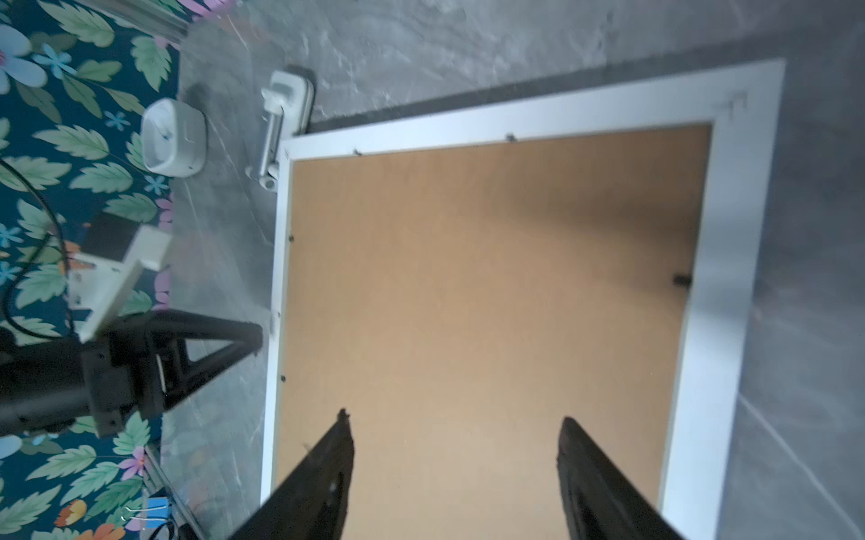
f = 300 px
Operator: In which lateral direction, left or right, does the board @ (492,281) sit relative to the gripper?
Robot: That's right.
Operator: How far away from the viewer does the board @ (492,281) sit?
Robot: 7.7 inches.
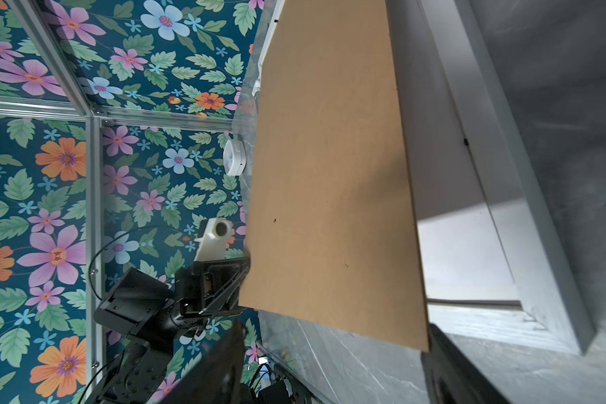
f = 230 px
Operator: How far away from the viewer does the brown backing board @ (335,182) sit?
Robot: 5.9 inches.
